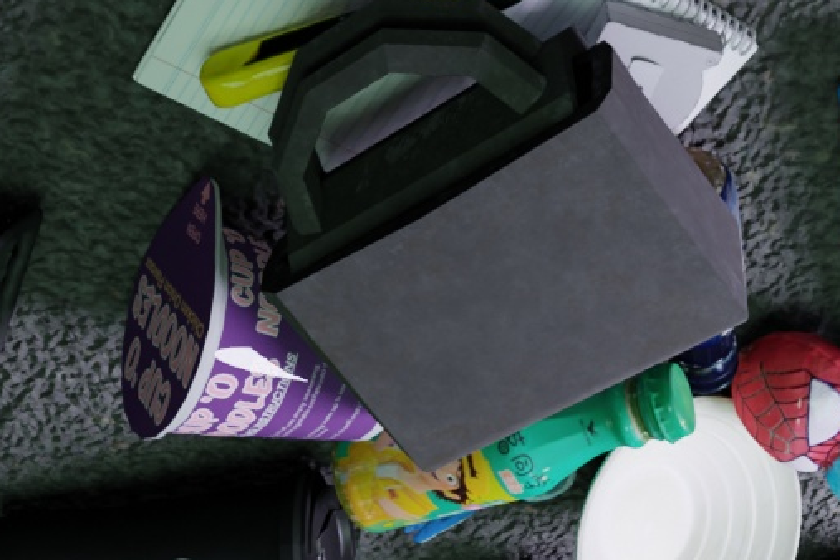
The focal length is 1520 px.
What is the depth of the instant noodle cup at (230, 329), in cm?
80.0
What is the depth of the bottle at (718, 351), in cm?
81.8
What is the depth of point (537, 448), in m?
0.84
